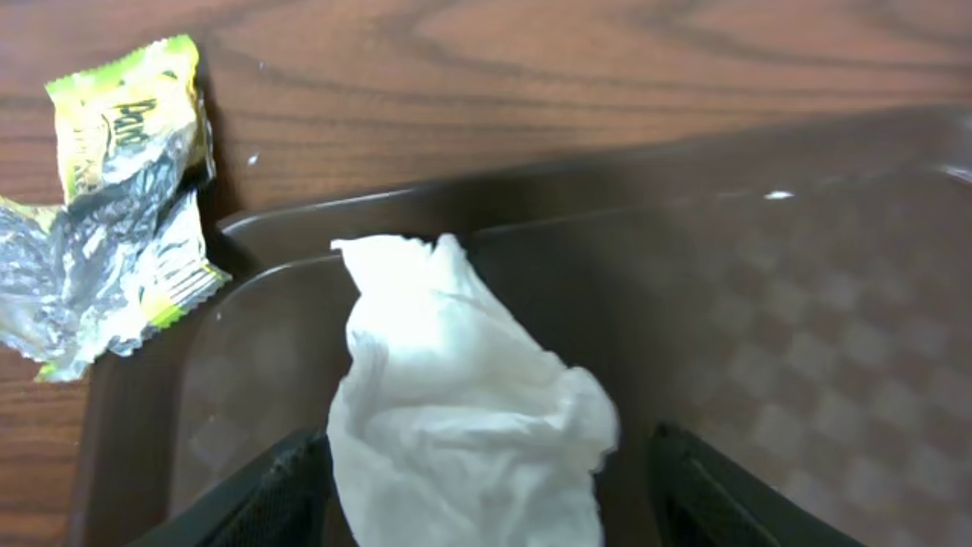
Question: What is the lateral distance, with direction, from the gripper tips to the brown plastic serving tray seen at x=790, y=335, in m? Format: JSON Positive means right.
Answer: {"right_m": 0.092}

Question: What is the lateral distance, with direction, from the gripper tips to the yellow-green snack wrapper seen at x=113, y=198, in m? Format: JSON Use signs: + is right.
Answer: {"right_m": -0.112}

Question: What is the lateral distance, with direction, from the gripper tips to the crumpled white tissue seen at x=454, y=411, in m? Format: JSON Positive means right.
Answer: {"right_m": -0.007}

Question: Along the direction of approach, how far does the crumpled white tissue seen at x=454, y=411 lie ahead of the tips, in m? Format: JSON
Answer: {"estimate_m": 0.020}

Question: vertical offset of the yellow-green snack wrapper seen at x=113, y=198 from the tool axis in the end effector's frame, in m? Format: JSON Positive means up.
Answer: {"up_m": 0.028}

Question: How far ahead, along the approach direction, is the brown plastic serving tray seen at x=790, y=335 from the gripper fingers, in m? Format: JSON
Answer: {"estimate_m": 0.054}

